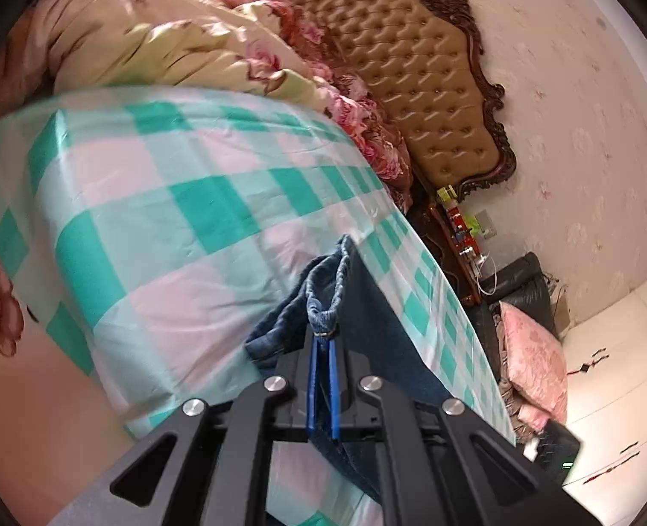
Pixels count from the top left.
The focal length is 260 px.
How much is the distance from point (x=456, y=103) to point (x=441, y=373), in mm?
1410 millimetres
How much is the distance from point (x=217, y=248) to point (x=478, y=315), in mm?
1280 millimetres
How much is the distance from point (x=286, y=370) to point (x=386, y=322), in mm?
169 millimetres
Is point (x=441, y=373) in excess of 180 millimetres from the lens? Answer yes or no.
yes
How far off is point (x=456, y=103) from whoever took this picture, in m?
1.12 metres
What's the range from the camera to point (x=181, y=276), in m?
0.13 metres
